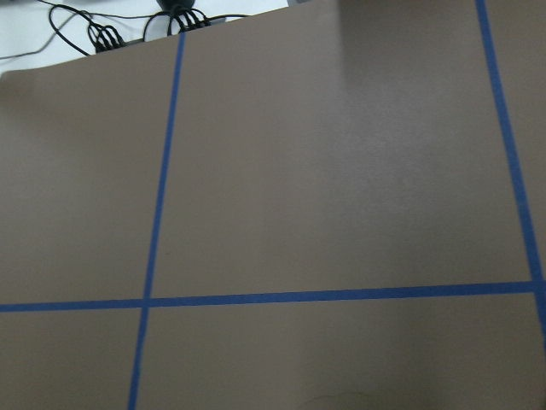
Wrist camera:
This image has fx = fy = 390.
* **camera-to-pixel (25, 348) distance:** 48.4 cm
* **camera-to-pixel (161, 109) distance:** 55.5 cm
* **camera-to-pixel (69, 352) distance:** 46.5 cm
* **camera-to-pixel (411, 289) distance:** 38.3 cm
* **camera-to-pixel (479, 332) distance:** 35.4 cm
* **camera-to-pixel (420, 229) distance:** 39.9 cm
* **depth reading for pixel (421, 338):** 36.6 cm
